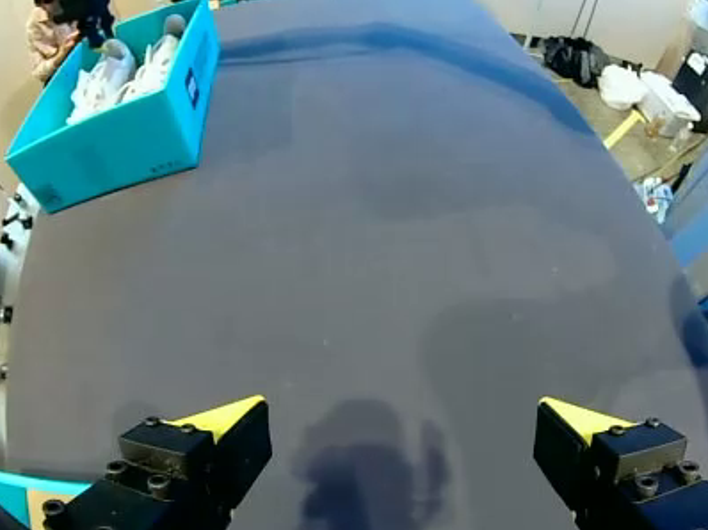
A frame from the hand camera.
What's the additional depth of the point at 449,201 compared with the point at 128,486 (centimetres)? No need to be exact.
In this image, the point at 449,201 is behind the point at 128,486 by roughly 39cm.
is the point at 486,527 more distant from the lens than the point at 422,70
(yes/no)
no
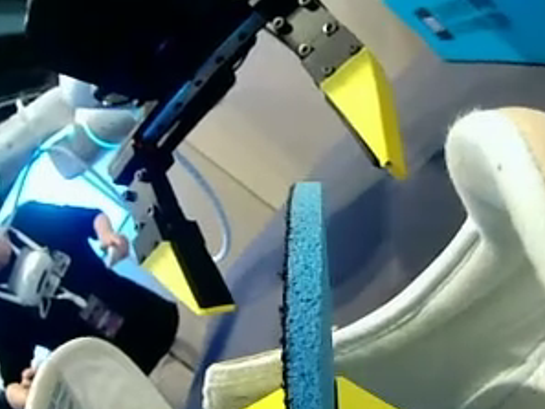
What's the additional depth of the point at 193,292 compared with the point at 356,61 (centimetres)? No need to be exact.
In this image, the point at 193,292 is behind the point at 356,61 by roughly 3cm.
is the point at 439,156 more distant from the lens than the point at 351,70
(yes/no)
yes
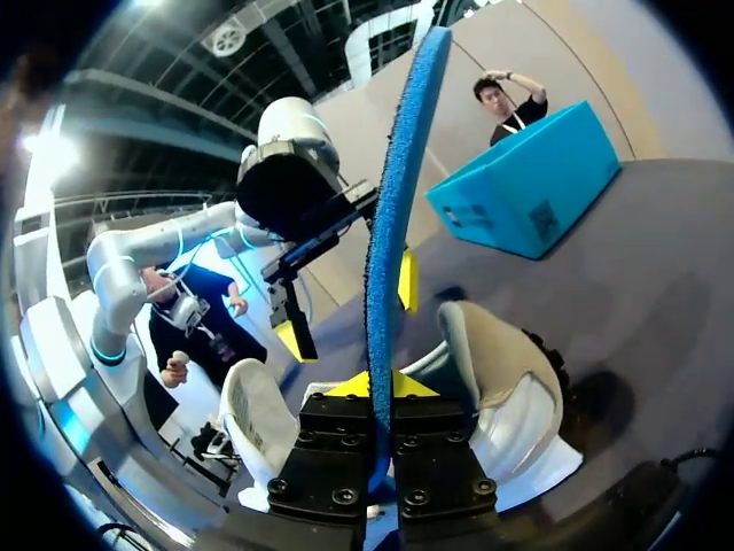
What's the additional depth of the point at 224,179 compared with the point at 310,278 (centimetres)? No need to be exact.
In this image, the point at 224,179 is behind the point at 310,278 by roughly 248cm.
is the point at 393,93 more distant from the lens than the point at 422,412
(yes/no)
yes
